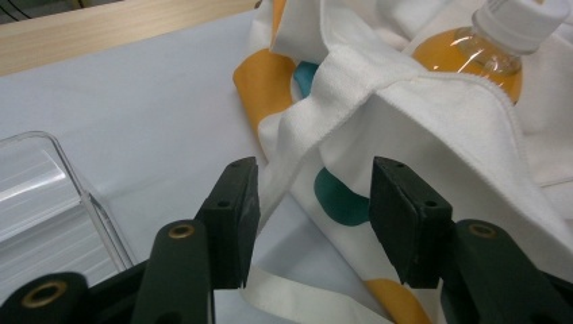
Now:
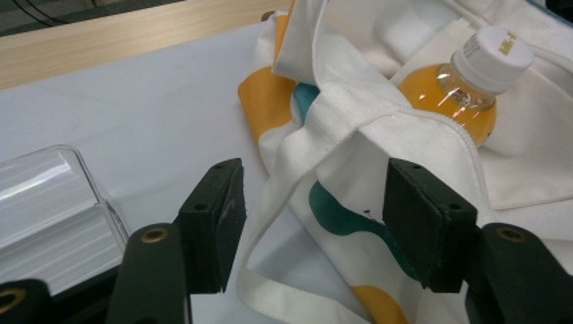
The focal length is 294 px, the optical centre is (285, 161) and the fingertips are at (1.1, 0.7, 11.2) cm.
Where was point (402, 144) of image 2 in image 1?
[428, 106]
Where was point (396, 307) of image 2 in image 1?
[415, 301]
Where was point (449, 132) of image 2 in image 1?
[482, 92]
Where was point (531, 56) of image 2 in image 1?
[569, 5]
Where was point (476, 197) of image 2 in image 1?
[516, 168]
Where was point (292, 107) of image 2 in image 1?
[293, 90]
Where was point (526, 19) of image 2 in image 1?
out of view
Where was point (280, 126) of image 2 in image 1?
[280, 111]
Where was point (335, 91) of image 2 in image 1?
[346, 51]
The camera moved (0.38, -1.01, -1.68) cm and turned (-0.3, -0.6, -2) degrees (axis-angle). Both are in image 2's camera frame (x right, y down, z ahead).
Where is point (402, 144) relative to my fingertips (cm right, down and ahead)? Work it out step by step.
In image 1: (428, 106)
Lens distortion: small
Without the rotation = (428, 106) rotated by (0.3, 0.6, 2) degrees = (434, 109)
Disparity in y = 109 − 144 = -35 px
Pixels from centre = 109 − 161 = -52 px
Depth = (focal length × move down − pixels from centre × move ahead) ÷ disparity = (294 × (-1.01) − (-52) × (-1.68)) ÷ (-35) = (-296.94 − 87.36) ÷ (-35) = -384.3 ÷ (-35) = 11.0 cm
Right of the camera = (x − centre x) × depth ÷ focal length = (402 − 285) × 11.0 ÷ 294 = 4.4 cm
Down from the camera = (y − centre y) × depth ÷ focal length = (144 − 161) × 11.0 ÷ 294 = -0.6 cm
Offset = (right, down, depth) − fingertips = (4.4, -0.6, 11.0) − (1.1, 0.7, 11.2) = (3.3, -1.3, -0.2) cm
Between the fingers? maybe
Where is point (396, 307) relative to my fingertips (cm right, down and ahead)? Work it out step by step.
In image 1: (415, 301)
Lens distortion: small
Without the rotation = (415, 301) rotated by (0.3, 0.6, 2) degrees = (413, 304)
Disparity in x = 413 − 396 = 17 px
Pixels from centre = 413 − 285 = 128 px
Depth = (focal length × move right − pixels from centre × move ahead) ÷ disparity = (294 × 0.38 − 128 × (-1.68)) ÷ 17 = (111.72 − (-215.04)) ÷ 17 = 326.76 ÷ 17 = 19.2 cm
Right of the camera ≈ 7.4 cm
Down from the camera ≈ 9.6 cm
Offset = (right, down, depth) − fingertips = (7.4, 9.6, 19.2) − (1.1, 0.7, 11.2) = (6.3, 8.9, 8.0) cm
Between the fingers? no
